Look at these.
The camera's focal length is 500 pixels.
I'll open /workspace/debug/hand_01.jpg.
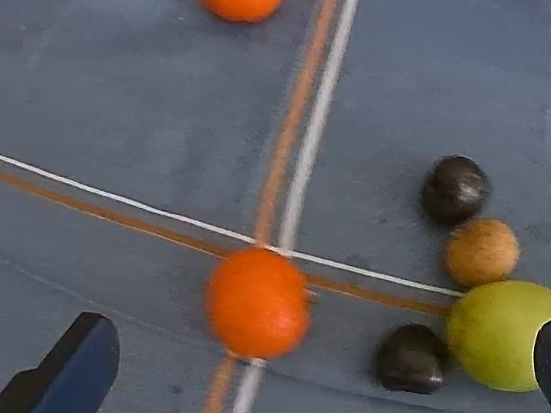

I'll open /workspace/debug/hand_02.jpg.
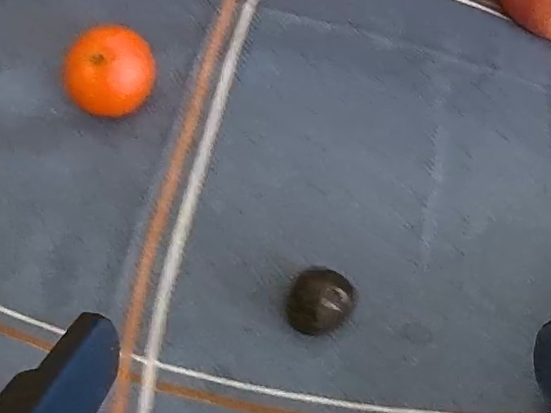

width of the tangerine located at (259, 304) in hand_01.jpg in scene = 3.3 cm
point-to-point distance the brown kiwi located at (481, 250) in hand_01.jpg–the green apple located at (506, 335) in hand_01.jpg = 3.2 cm
